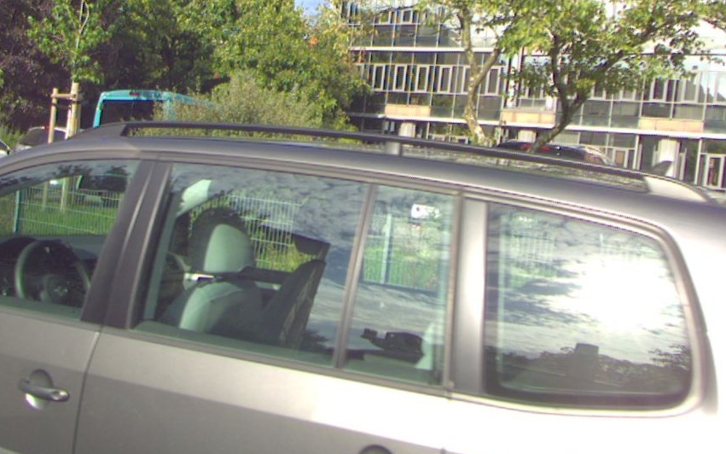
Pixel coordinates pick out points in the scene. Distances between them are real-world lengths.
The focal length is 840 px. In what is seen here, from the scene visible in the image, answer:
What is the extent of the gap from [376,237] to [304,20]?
762 centimetres

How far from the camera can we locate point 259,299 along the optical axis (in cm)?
273

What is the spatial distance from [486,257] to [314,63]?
40358 millimetres

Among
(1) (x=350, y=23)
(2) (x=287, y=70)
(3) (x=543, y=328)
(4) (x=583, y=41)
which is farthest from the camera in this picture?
(2) (x=287, y=70)

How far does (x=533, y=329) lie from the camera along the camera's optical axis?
2369 millimetres

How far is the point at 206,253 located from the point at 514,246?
1049mm

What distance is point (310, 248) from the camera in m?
3.24

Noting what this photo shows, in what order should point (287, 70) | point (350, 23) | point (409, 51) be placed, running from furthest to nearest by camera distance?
point (409, 51) > point (287, 70) > point (350, 23)

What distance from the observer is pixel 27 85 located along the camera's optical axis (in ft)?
106

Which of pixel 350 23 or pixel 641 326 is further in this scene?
pixel 350 23

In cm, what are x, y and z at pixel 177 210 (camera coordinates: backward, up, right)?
(-234, 4, -53)

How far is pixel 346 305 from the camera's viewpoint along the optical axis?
10.9 ft

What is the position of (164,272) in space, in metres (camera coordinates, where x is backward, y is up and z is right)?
(-2.38, -0.13, -0.58)

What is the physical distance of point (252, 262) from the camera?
8.63 ft

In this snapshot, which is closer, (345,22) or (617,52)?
(617,52)

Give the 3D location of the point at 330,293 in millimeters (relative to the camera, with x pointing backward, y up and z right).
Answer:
(-3224, -242, -130)

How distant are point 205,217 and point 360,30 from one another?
22.9 feet

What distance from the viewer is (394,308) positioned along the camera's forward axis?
3537 mm

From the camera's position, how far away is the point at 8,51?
3300cm

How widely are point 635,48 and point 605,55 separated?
12.2 inches

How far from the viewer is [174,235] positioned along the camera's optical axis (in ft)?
7.70

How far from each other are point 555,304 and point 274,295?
4.09 ft

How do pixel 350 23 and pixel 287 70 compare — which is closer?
pixel 350 23
